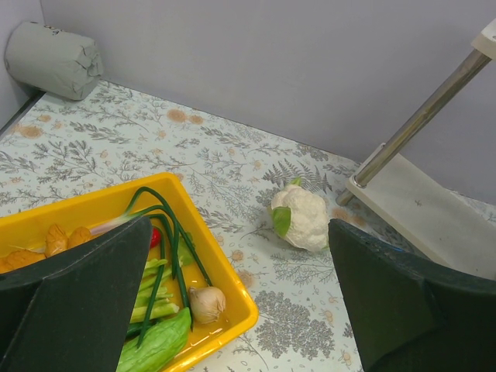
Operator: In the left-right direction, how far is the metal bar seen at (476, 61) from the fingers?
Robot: Right 29.1 centimetres.
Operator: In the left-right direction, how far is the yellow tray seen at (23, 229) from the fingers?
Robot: Left 25.9 centimetres.
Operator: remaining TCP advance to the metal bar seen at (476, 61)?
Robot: 28.1 centimetres.
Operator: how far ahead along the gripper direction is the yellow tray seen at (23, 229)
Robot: 10.8 centimetres.
